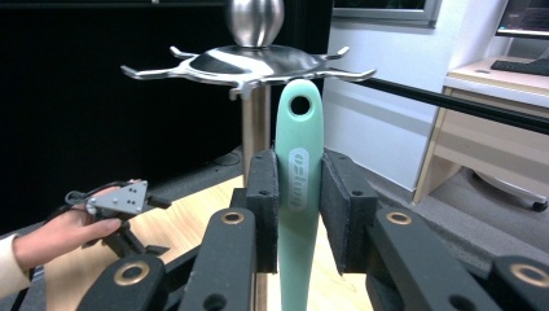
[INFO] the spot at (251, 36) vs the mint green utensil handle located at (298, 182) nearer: the mint green utensil handle located at (298, 182)
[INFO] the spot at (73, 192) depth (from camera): 1.4 feet
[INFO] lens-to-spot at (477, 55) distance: 4.7 feet
